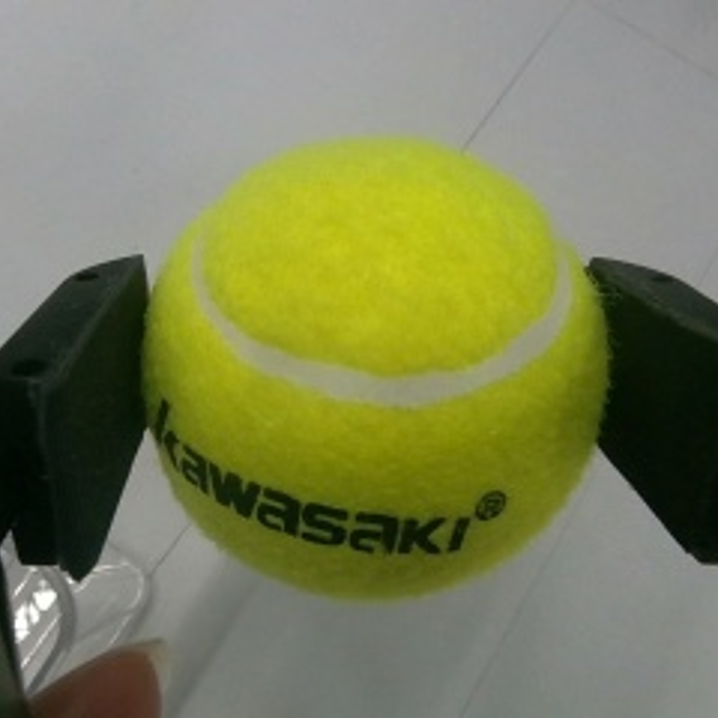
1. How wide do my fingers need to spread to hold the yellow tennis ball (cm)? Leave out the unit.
6.7
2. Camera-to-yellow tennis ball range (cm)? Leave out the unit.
8.0
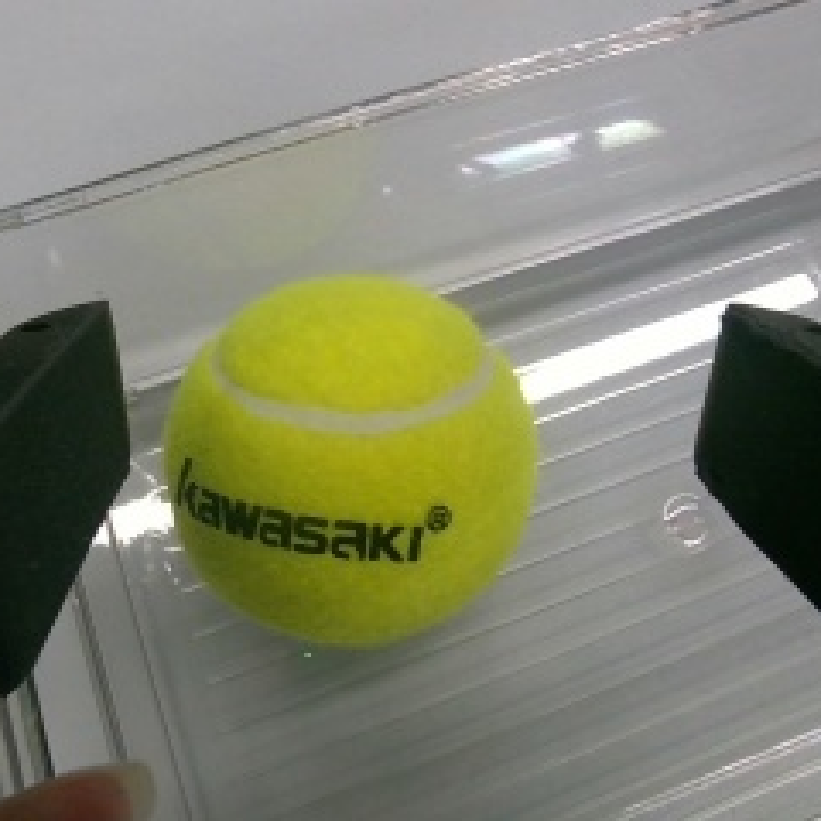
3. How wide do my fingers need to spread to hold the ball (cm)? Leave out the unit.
6.3
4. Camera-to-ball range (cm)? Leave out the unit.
11.2
